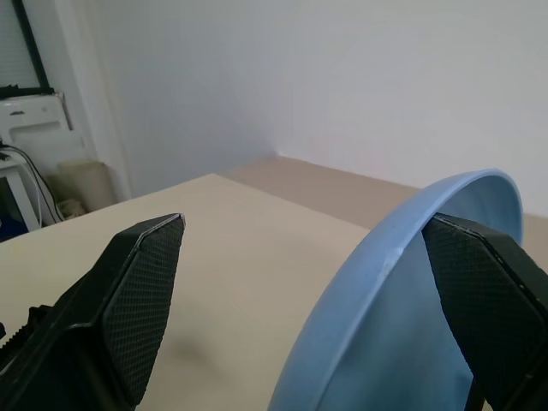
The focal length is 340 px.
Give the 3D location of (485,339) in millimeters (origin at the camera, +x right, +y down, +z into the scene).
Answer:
(46, 28, 71)

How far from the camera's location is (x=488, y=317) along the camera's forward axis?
70mm

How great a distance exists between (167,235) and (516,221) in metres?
0.143

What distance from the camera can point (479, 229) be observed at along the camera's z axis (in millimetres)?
78

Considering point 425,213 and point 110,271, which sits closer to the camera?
point 110,271

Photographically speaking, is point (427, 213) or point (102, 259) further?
point (427, 213)

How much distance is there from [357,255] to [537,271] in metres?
0.036

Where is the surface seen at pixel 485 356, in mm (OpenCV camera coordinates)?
(46, 32, 71)

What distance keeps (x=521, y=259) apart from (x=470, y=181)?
0.144 ft

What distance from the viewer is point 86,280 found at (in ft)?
0.207

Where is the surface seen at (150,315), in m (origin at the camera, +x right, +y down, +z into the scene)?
(-0.026, 0.024, 0.074)

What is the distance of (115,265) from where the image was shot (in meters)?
0.066

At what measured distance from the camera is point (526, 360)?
0.199 ft

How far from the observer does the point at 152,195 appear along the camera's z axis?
2.305ft

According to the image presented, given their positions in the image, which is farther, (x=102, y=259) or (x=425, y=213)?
(x=425, y=213)

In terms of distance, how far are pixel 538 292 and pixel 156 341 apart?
78mm

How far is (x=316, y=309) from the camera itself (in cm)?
8.1

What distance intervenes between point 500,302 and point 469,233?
0.017m

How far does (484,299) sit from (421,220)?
0.079 ft

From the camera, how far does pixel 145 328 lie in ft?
0.236

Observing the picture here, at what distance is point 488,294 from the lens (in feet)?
0.229
